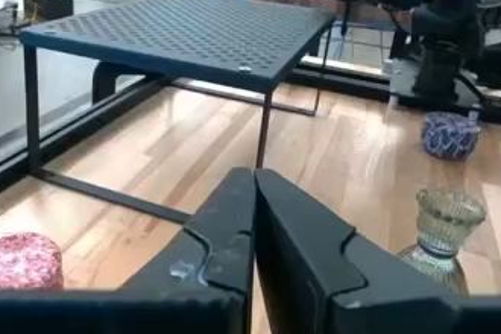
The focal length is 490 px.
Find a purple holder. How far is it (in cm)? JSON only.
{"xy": [448, 134], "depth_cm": 56.1}
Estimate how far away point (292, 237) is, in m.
0.074
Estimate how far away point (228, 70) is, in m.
0.356
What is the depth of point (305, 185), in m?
0.485
